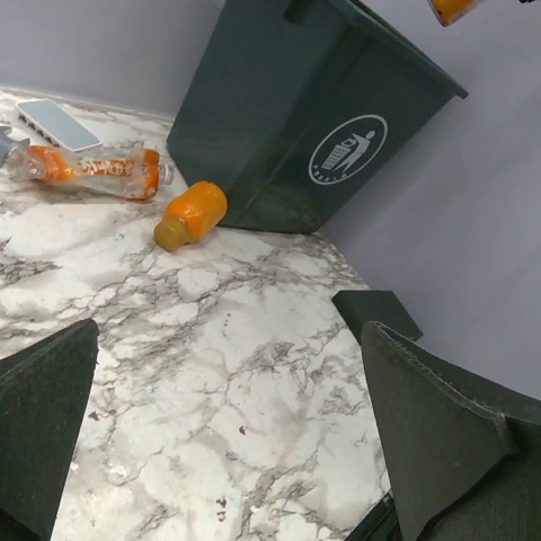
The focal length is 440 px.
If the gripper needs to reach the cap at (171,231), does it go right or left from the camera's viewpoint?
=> left
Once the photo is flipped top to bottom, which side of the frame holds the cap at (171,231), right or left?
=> left
